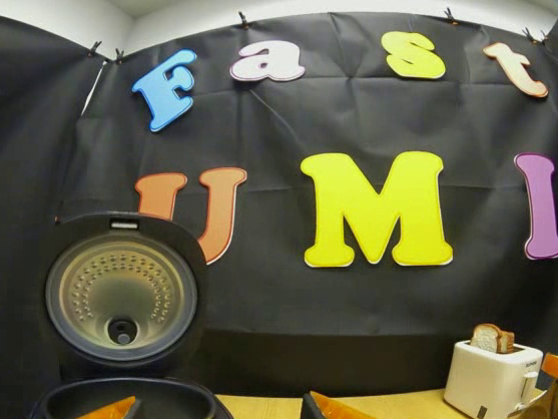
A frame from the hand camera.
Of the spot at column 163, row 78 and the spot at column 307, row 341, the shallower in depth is the spot at column 307, row 341.
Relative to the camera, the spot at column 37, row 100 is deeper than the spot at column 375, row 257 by 14.4 cm.
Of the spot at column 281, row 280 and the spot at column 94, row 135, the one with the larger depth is the spot at column 94, row 135.
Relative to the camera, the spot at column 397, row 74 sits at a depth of 76.3 cm.
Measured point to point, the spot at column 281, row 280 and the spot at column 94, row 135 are 85.4 cm apart.
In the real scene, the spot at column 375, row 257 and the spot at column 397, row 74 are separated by 56.6 cm, point to point.
